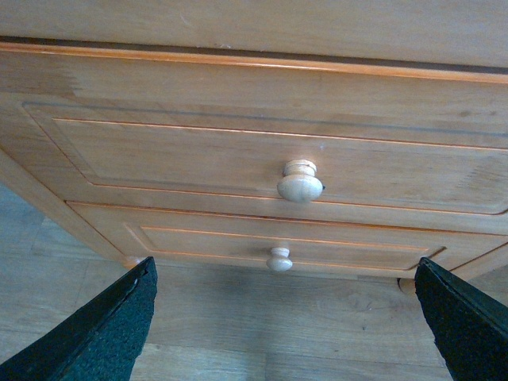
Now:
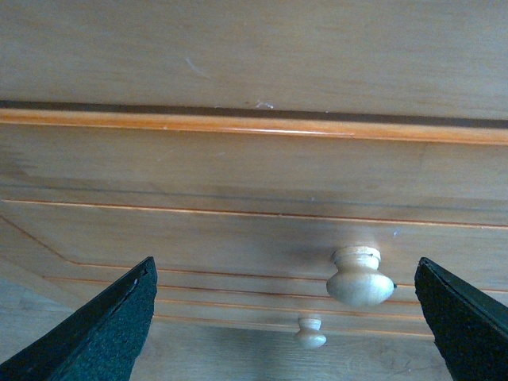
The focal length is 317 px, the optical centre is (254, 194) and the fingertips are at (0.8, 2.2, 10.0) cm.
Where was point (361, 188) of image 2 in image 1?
[290, 106]
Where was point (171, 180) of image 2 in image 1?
[170, 100]
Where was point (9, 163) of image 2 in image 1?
[65, 85]
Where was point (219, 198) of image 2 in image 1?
[202, 115]
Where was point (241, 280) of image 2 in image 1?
[223, 199]
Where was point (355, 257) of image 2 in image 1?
[297, 166]
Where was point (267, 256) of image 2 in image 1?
[239, 171]
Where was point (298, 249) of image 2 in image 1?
[259, 163]
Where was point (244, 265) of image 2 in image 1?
[223, 181]
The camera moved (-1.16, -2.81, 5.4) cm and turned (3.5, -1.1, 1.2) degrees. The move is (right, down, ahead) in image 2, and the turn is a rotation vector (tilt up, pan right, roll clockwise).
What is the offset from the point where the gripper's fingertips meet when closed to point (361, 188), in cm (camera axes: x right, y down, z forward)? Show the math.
Same point in image 1: (290, 106)
Lens distortion: small
Without the rotation = (290, 106) rotated by (-3.5, 1.1, -1.2) degrees = (294, 126)
Parallax in x = 294 - 361 = -67 px
Pixels from centre = 294 - 254 = 40 px
Depth = (focal length · move right - pixels from centre · move ahead) / parallax = (317 · (-1.16) - 40 · 5.4) / (-67) = (-367.72 - 216) / (-67) = -583.72 / (-67) = 8.7 cm
Right of the camera = (x - centre x) · depth / focal length = (361 - 254) · 8.7 / 317 = 2.9 cm
Down from the camera = (y - centre y) · depth / focal length = (188 - 194) · 8.7 / 317 = -0.2 cm
From the fingertips = (right, down, depth) - fingertips = (2.9, -0.2, 8.7) - (0.8, 2.2, 10.0) = (2.1, -2.4, -1.3) cm
Between the fingers? no
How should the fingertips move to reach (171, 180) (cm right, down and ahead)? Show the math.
Same point in image 1: (170, 100)
Lens distortion: small
Without the rotation = (170, 100) rotated by (-3.5, 1.1, -1.2) degrees = (176, 123)
Parallax in y = 123 - 180 = -57 px
Pixels from centre = 123 - 194 = -71 px
Depth = (focal length · move down - pixels from centre · move ahead) / parallax = (317 · (-2.81) - (-71) · 5.4) / (-57) = (-890.77 - (-383.4)) / (-57) = -507.37 / (-57) = 8.9 cm
Right of the camera = (x - centre x) · depth / focal length = (171 - 254) · 8.9 / 317 = -2.3 cm
Down from the camera = (y - centre y) · depth / focal length = (180 - 194) · 8.9 / 317 = -0.4 cm
From the fingertips = (right, down, depth) - fingertips = (-2.3, -0.4, 8.9) - (0.8, 2.2, 10.0) = (-3.1, -2.6, -1.1) cm
Between the fingers? no
